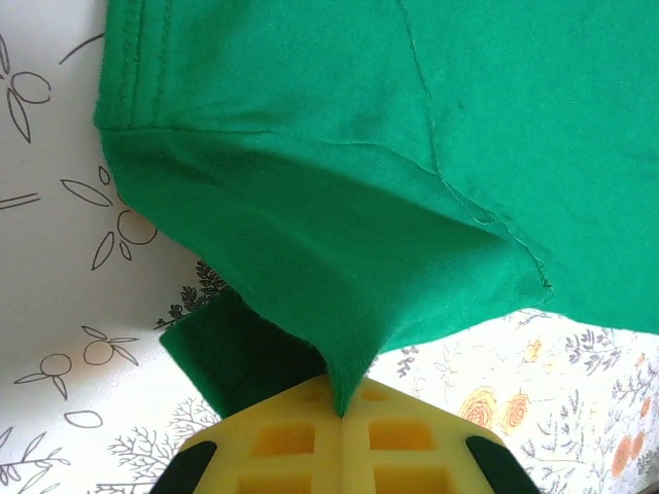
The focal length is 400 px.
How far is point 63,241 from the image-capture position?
9.3 centimetres

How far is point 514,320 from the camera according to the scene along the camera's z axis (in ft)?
0.707

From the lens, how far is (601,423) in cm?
31.9

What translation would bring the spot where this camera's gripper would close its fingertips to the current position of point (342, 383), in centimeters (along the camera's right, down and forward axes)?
(0.0, -0.8, -1.7)

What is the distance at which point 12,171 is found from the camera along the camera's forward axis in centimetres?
8.6

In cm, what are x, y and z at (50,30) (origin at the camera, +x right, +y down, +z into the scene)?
(-6.1, -4.7, 8.6)

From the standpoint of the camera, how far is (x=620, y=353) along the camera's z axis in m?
0.319

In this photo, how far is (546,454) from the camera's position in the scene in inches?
10.50

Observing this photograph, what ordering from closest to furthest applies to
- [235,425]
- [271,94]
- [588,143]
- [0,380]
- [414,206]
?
[235,425] → [0,380] → [271,94] → [414,206] → [588,143]

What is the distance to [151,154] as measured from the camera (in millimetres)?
99

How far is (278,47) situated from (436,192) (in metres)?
0.080

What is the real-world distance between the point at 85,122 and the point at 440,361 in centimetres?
16.2

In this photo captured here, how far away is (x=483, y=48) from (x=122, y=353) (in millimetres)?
170

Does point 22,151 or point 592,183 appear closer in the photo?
point 22,151

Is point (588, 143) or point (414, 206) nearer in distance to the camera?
point (414, 206)

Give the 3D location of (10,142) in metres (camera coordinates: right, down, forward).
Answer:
(-0.069, -0.022, 0.085)

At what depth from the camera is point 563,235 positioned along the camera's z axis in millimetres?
224

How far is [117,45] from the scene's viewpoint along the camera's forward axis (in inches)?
3.59

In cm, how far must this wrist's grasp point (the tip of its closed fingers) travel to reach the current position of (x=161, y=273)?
5.7

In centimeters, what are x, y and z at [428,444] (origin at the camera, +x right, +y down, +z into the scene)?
(1.6, 3.3, 6.7)

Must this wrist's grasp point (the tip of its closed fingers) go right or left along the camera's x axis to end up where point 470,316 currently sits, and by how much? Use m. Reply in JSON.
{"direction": "right", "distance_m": 0.062}

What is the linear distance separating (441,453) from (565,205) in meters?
0.203

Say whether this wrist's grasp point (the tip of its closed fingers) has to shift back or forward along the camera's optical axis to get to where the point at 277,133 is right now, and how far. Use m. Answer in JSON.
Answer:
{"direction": "forward", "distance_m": 0.023}

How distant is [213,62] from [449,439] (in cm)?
10.2

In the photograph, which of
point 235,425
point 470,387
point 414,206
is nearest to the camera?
point 235,425

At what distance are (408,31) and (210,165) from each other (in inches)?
3.41
